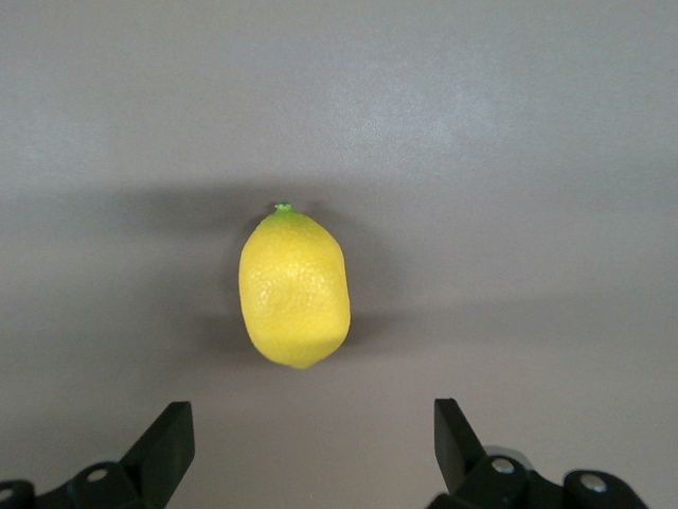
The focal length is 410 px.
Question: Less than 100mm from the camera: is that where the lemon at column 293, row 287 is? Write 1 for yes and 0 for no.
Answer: 0

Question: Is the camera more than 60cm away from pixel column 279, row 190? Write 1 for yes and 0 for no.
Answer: 0

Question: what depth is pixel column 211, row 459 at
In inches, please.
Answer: It's about 11.4in away.

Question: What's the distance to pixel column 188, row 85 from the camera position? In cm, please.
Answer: I'd say 23.3cm.

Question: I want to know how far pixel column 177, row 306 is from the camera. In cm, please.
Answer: 26.3cm.

